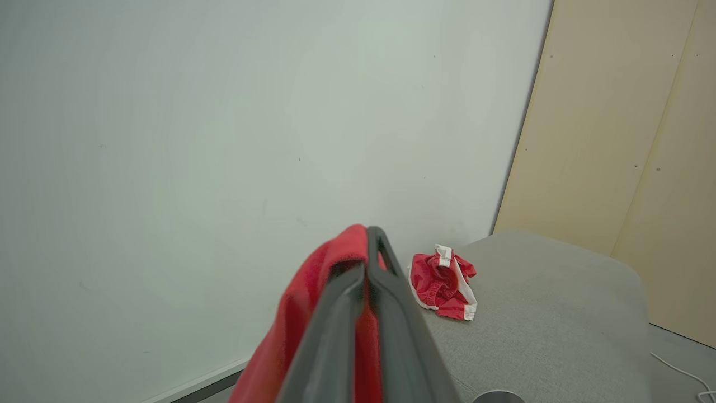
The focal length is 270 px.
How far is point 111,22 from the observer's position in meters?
0.38

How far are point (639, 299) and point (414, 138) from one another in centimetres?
75.7

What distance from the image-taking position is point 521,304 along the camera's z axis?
58.5cm

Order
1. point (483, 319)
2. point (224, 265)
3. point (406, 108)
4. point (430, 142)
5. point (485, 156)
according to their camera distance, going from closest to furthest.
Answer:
point (483, 319) → point (224, 265) → point (406, 108) → point (430, 142) → point (485, 156)

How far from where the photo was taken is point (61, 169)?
38.8cm

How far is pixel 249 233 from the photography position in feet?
2.07

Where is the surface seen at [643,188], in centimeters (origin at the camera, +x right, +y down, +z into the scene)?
(122.7, -11.0, 111.2)

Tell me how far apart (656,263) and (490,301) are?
1.15 m

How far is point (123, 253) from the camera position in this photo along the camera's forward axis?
47.3 centimetres

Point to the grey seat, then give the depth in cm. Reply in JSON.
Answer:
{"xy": [548, 318], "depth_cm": 54.7}

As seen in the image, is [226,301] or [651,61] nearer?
[226,301]

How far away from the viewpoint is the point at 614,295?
0.65 metres

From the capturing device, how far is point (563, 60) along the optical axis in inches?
47.99

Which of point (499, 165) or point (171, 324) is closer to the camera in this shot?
point (171, 324)

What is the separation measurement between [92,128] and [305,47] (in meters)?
0.43

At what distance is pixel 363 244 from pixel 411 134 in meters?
0.89

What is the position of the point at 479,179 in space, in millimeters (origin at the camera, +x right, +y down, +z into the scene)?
(601, -169, 1350)

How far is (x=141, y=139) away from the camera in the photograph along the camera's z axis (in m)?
0.45
